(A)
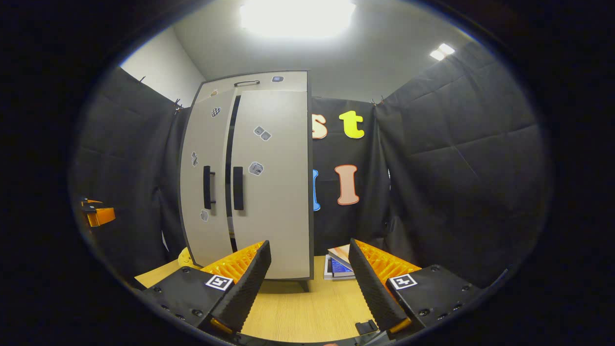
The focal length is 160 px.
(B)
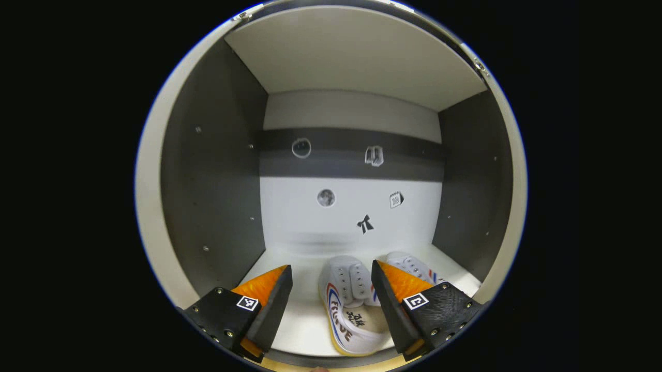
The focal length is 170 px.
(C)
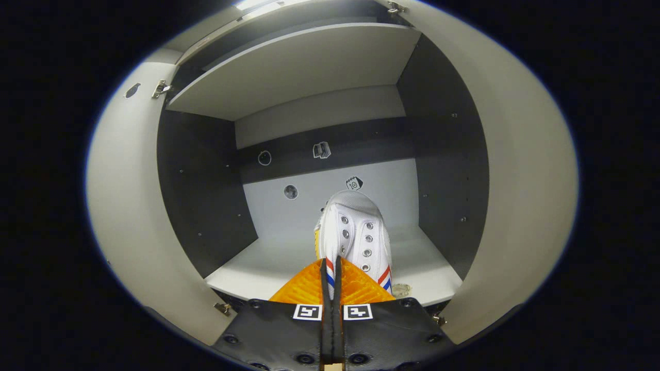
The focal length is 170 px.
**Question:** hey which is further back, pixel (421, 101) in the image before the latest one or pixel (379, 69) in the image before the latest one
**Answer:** That's pixel (421, 101) in the image before the latest one.

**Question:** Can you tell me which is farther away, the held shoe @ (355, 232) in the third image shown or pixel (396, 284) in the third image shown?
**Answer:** Pixel (396, 284) in the third image shown is the farther one.

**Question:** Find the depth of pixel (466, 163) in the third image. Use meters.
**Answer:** About 0.157 m from the camera.

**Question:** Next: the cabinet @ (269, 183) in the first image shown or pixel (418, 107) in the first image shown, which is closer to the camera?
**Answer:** Looks like the cabinet @ (269, 183) in the first image shown.

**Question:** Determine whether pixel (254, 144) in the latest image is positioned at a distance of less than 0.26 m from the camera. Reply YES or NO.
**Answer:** NO.

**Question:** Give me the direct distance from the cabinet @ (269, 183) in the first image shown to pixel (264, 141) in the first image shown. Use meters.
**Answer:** approx 0.146 m

